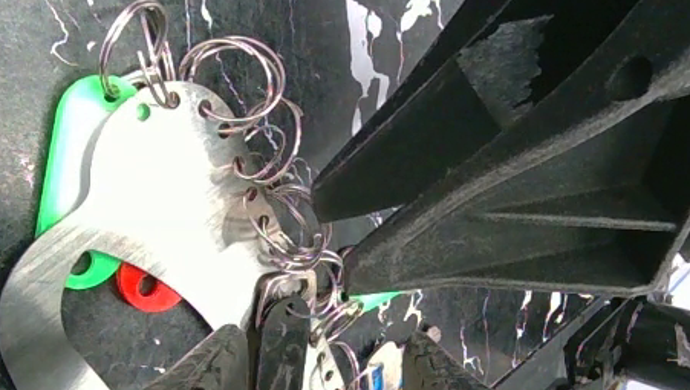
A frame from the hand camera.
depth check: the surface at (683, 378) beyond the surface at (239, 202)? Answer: yes
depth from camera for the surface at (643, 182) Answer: roughly 15.7 centimeters
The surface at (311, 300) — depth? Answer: roughly 21.0 centimeters
